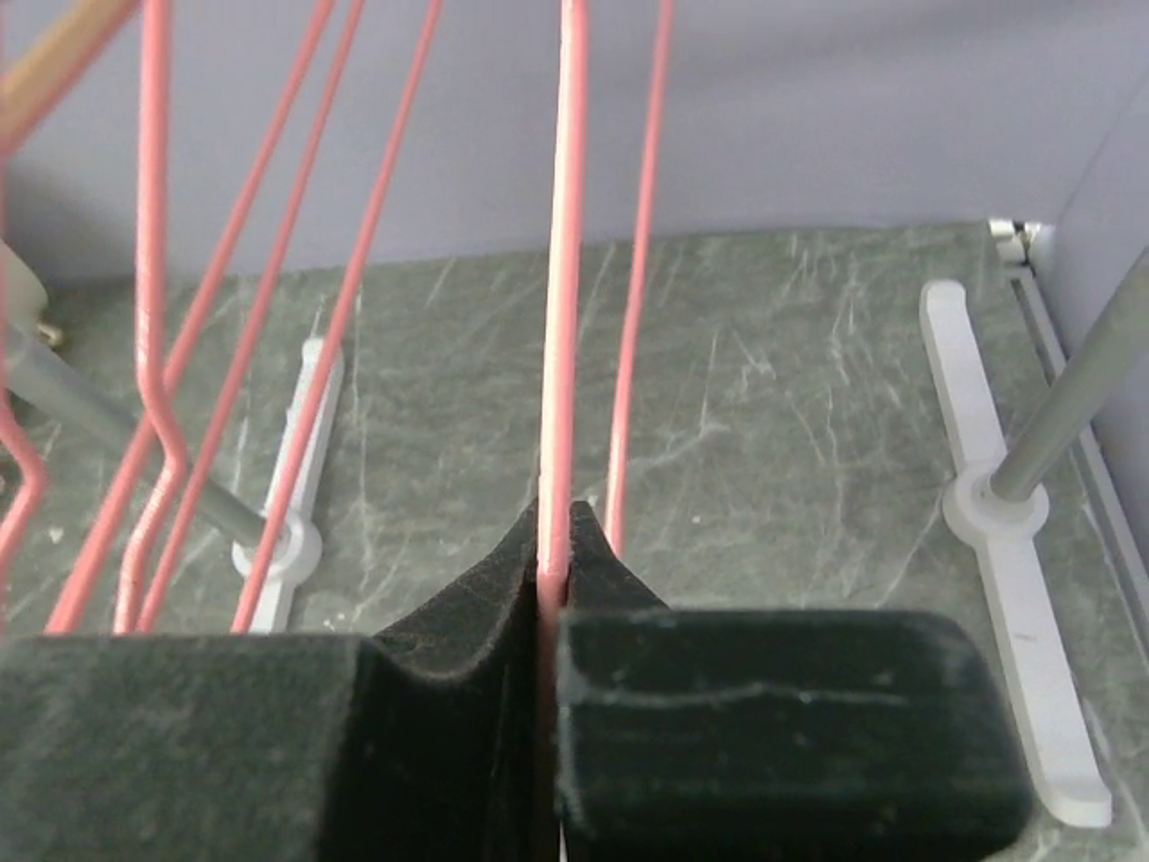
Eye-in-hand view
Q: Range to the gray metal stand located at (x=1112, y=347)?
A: 31.0 centimetres
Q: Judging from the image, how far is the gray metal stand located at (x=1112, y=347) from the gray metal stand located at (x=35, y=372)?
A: 48.8 centimetres
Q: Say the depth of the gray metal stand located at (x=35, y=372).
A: 32.1 centimetres
